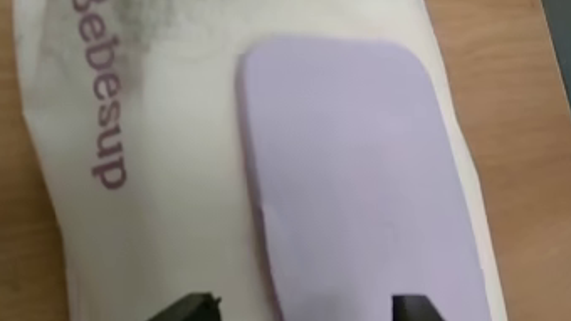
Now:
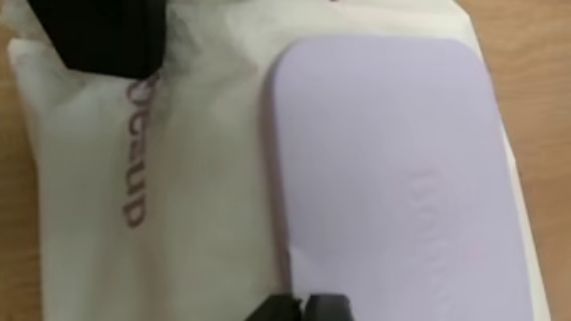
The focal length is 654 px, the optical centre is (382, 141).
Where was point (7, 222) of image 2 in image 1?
[8, 200]
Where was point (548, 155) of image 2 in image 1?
[497, 143]
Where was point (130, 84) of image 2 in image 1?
moved
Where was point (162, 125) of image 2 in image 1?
moved
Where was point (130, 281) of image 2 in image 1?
[135, 230]
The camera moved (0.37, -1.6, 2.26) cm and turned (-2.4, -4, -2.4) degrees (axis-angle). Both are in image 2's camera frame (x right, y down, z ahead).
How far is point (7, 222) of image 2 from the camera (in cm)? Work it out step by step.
In image 1: (8, 200)
Lens distortion: small
Corrected for the turn = (8, 200) rotated by (2.4, 4, 2.4) degrees = (66, 157)
Parallax in y = 157 - 222 = -65 px
Pixels from centre = 157 - 141 = 16 px
Depth = (focal length · move down - pixels from centre · move ahead) / parallax = (654 · (-1.6) - 16 · 2.26) / (-65) = (-1046.4 - 36.16) / (-65) = -1082.56 / (-65) = 16.7 cm
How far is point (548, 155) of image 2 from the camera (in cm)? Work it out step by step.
In image 1: (497, 143)
Lens distortion: small
Corrected for the turn = (497, 143) rotated by (2.4, 4, 2.4) degrees = (545, 121)
Parallax in y = 121 - 155 = -34 px
Pixels from centre = 121 - 141 = -20 px
Depth = (focal length · move down - pixels from centre · move ahead) / parallax = (654 · (-1.6) - (-20) · 2.26) / (-34) = (-1046.4 - (-45.2)) / (-34) = -1001.2 / (-34) = 29.4 cm
